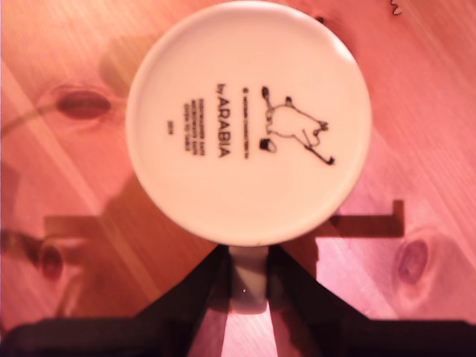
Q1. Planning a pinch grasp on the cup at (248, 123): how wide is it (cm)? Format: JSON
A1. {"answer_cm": 6.7}

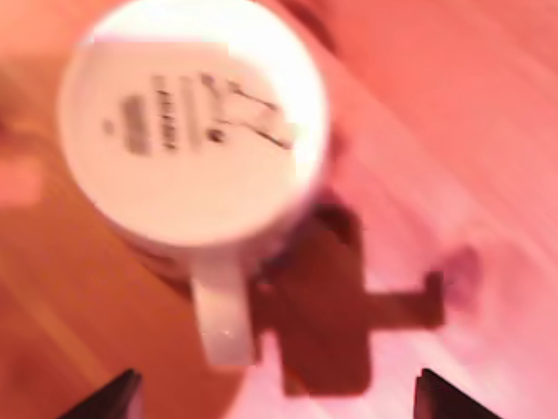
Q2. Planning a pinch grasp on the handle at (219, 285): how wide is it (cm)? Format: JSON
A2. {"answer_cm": 1.5}

